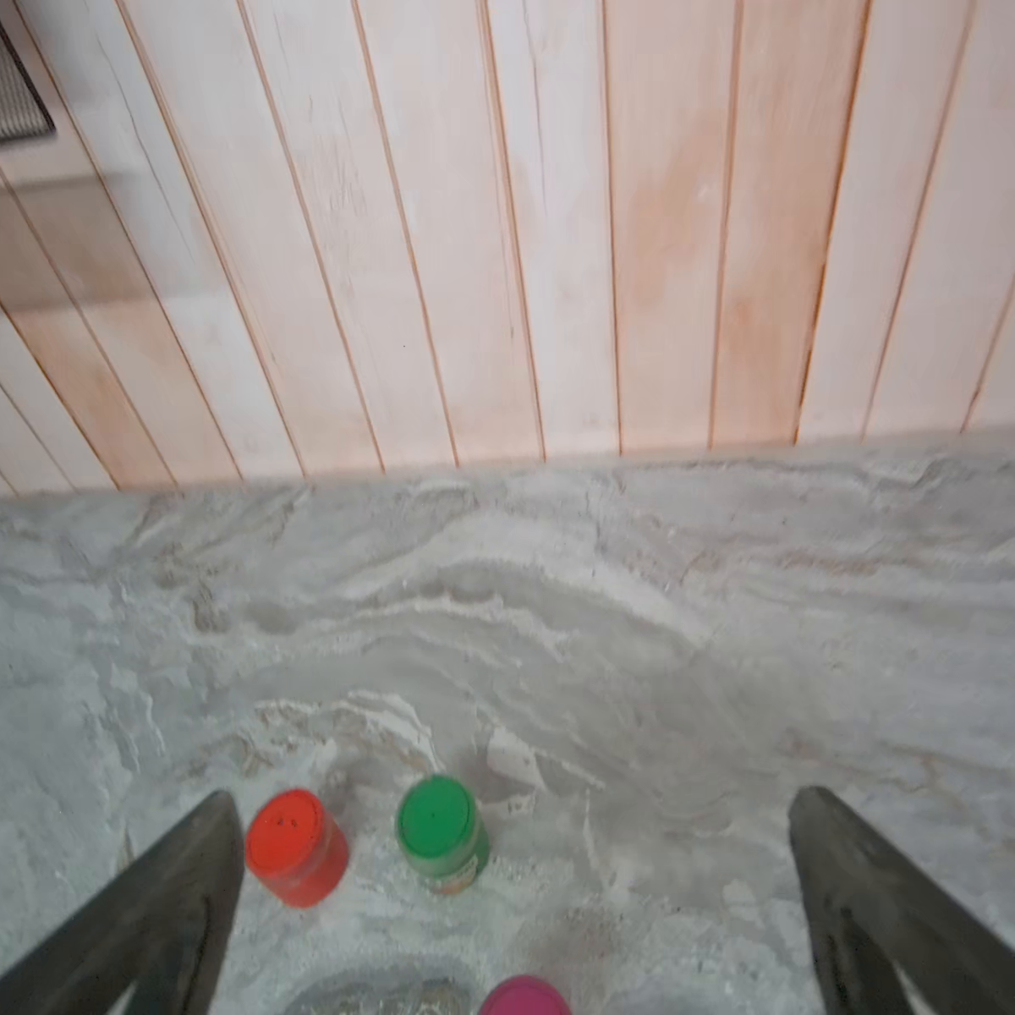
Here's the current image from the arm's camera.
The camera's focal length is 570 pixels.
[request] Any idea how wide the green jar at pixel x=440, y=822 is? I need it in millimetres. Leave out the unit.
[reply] 32
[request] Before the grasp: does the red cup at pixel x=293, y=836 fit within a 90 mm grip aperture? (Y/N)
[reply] Y
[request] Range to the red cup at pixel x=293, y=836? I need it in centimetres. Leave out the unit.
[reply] 23.6
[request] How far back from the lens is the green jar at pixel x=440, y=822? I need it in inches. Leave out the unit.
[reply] 9.1
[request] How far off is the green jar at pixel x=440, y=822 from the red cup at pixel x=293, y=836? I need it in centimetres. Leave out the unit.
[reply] 6.2
